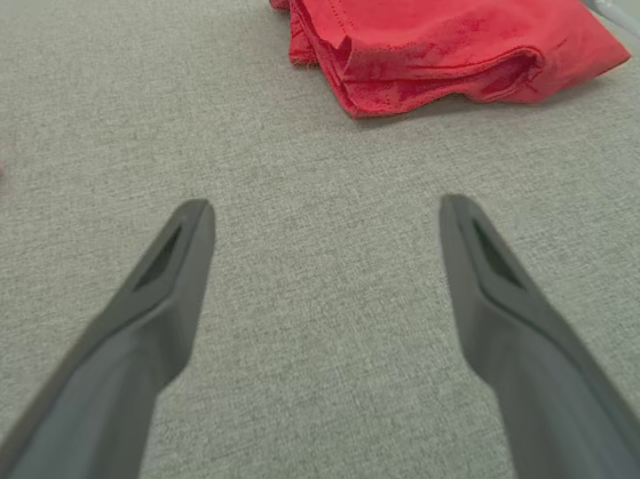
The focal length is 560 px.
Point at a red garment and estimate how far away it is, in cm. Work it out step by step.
Pixel: (435, 18)
Endpoints: (291, 25), (582, 4)
Apparent size = sqrt((582 - 291)^2 + (25 - 4)^2) = 292 px
Physical size: about 14.6 cm
Distance = focal length * physical size / apparent size = 560 * 14.6 / 292 = 28.0 cm
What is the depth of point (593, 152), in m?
0.249
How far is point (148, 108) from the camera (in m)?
0.286
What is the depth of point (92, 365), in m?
0.071
